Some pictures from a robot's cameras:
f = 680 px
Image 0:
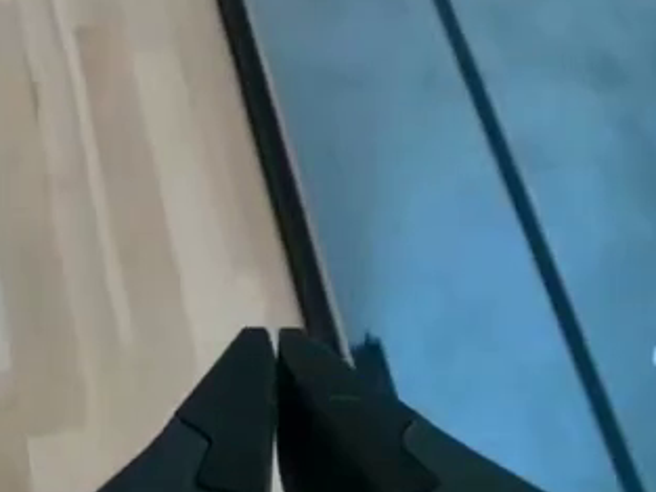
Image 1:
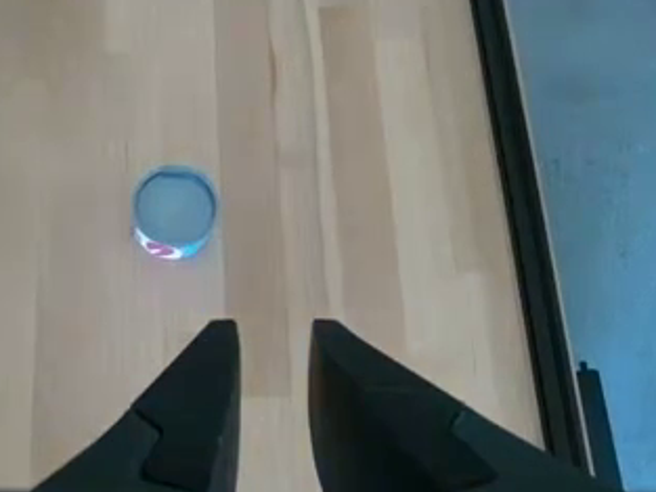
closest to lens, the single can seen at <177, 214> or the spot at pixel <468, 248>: single can seen at <177, 214>
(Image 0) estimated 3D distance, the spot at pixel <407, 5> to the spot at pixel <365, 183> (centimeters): 65
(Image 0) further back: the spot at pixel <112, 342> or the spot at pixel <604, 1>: spot at pixel <604, 1>
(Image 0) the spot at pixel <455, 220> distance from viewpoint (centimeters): 190
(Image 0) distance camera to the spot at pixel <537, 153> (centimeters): 215
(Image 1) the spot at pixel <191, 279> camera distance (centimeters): 51
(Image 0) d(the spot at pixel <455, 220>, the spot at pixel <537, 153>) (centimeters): 42
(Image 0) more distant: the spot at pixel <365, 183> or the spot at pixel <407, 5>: spot at pixel <407, 5>
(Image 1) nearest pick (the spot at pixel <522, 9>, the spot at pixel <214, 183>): spot at pixel <214, 183>
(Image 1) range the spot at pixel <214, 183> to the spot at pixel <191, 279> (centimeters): 8
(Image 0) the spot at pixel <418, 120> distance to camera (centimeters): 196
